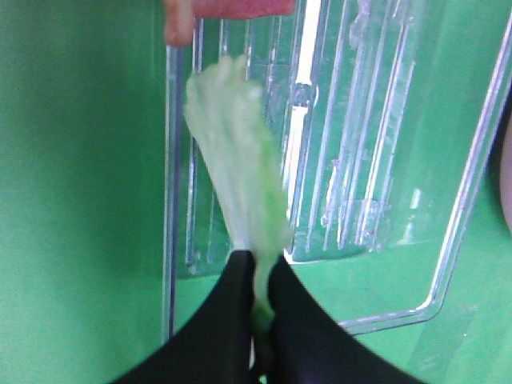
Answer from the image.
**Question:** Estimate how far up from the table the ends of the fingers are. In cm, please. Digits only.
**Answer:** 7.2

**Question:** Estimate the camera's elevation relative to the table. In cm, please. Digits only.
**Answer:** 16.7

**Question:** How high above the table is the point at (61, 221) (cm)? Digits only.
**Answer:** 0.0

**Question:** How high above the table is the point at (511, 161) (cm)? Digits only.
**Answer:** 1.8

